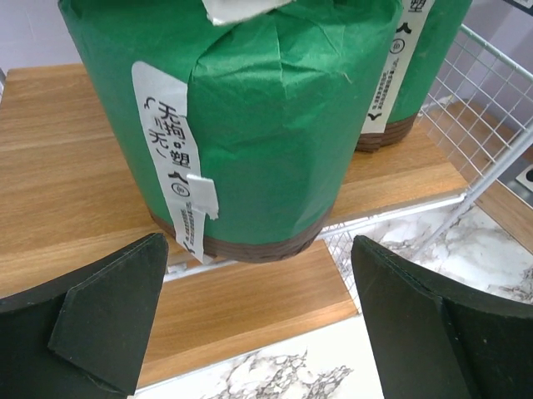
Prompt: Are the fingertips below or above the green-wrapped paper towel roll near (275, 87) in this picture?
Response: below

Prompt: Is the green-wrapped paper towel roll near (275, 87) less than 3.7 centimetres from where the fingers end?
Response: no

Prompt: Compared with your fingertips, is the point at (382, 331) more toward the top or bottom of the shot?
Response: bottom

